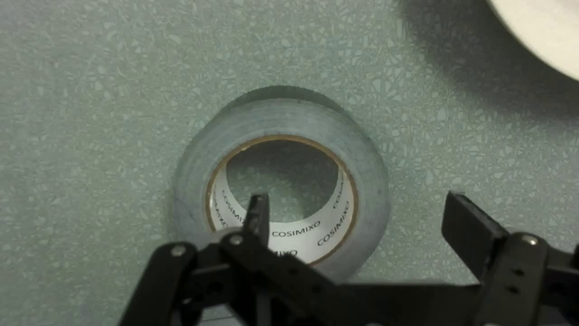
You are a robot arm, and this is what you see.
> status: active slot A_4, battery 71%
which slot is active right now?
slot A_4
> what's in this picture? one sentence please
a roll of grey tape lies on a speckled grey-green surface, with black gripper fingers at the bottom and part of a pale round object in the top right corner.
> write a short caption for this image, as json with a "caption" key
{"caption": "a robot's view of a tape roll on a speckled surface"}
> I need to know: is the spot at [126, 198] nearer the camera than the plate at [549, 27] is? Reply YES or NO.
NO
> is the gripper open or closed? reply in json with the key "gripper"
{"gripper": "open"}
